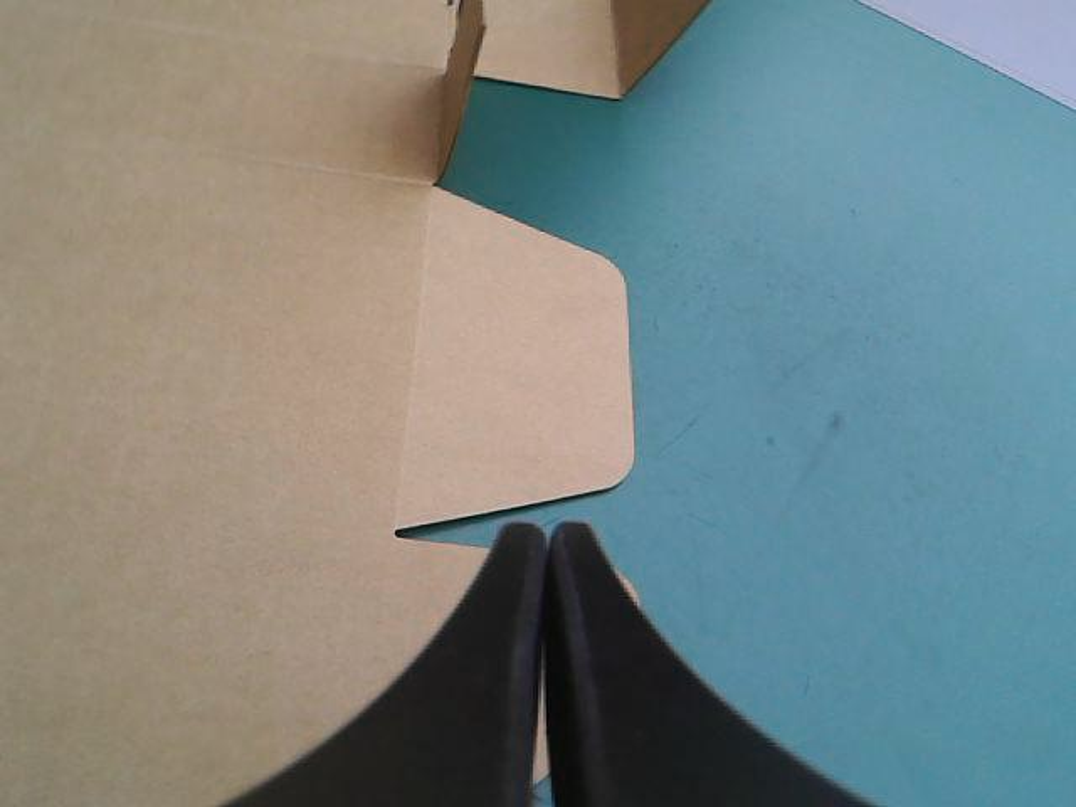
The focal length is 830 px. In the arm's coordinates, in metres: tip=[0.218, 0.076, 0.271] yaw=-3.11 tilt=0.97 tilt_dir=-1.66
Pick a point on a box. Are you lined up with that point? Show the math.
Box: pixel (221, 335)
Where the gripper would land if lowered straight down: (431, 780)
Error right in the image ≈ -0.103 m
Error up in the image ≈ 0.166 m
Image right, in the arm's axes = (cos(yaw), sin(yaw)) = (cos(-3.11), sin(-3.11)) = (-1.000, -0.032)
Image up, in the arm's axes = (-sin(yaw), cos(yaw)) = (0.032, -1.000)
Move = error right * image right + error up * image up = -0.103 * (-1.000, -0.032) + 0.166 * (0.032, -1.000) = (0.108, -0.163) m
New position = tip + move = (0.218, 0.076) + (0.108, -0.163) = (0.326, -0.087) m
Length of the move = sqrt(0.108^2 + (-0.163)^2) = 0.196 m
Lined up (within 0.02 m)? 0.196 >= 0.02, so no
